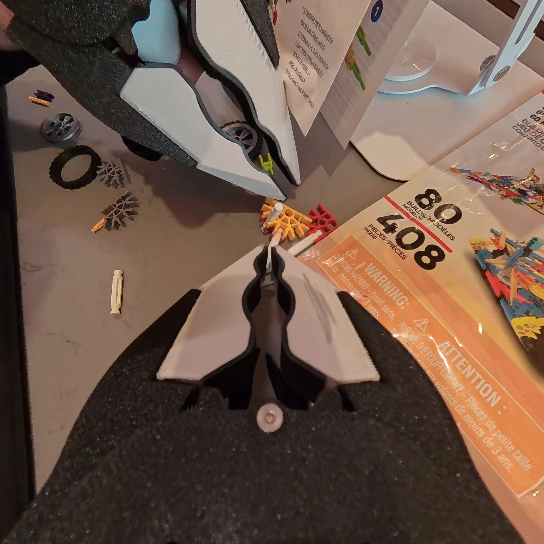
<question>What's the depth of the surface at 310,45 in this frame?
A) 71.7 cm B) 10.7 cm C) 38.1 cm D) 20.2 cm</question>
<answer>B)</answer>
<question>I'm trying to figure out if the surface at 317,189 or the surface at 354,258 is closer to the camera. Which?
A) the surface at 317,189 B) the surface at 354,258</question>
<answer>B)</answer>
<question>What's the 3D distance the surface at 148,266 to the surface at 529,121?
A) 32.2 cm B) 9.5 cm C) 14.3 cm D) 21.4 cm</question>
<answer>A)</answer>
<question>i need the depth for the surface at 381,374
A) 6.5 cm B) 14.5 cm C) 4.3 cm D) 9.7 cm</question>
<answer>A)</answer>
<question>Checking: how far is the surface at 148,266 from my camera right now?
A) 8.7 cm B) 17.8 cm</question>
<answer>B)</answer>
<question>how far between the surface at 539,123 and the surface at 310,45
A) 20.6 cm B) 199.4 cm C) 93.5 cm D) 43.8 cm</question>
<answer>A)</answer>
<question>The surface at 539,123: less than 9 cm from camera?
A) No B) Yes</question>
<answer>A)</answer>
